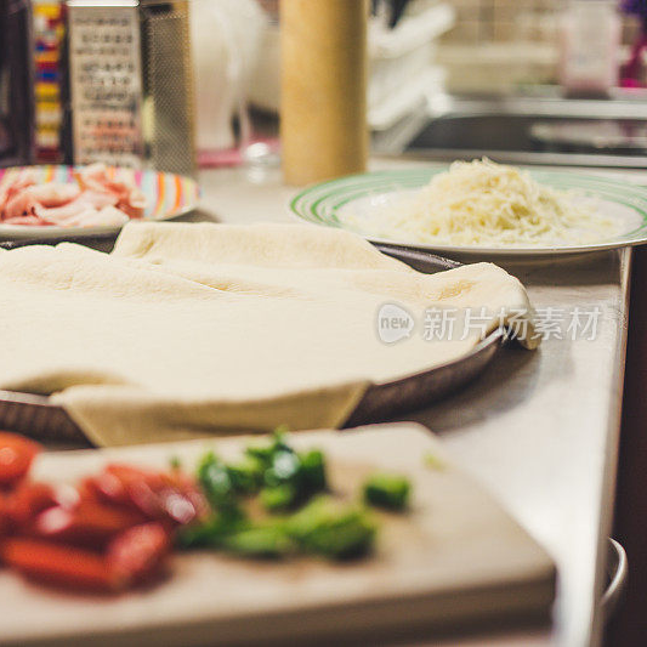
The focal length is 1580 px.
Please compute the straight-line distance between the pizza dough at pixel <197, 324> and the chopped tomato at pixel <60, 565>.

The distance is about 9.0 inches.

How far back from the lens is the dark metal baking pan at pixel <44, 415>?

It's roughly 28.0 inches from the lens.

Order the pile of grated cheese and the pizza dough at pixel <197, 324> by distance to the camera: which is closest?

It looks like the pizza dough is nearer.

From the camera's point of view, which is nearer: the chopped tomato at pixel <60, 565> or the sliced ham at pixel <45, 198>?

The chopped tomato is closest.

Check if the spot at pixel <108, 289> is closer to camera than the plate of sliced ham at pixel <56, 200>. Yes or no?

yes

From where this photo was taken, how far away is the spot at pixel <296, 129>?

47.2 inches or so.

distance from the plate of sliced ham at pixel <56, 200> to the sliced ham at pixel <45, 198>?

roughly 0.3 inches

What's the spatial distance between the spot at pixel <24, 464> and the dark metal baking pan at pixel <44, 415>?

2.9 inches or so.

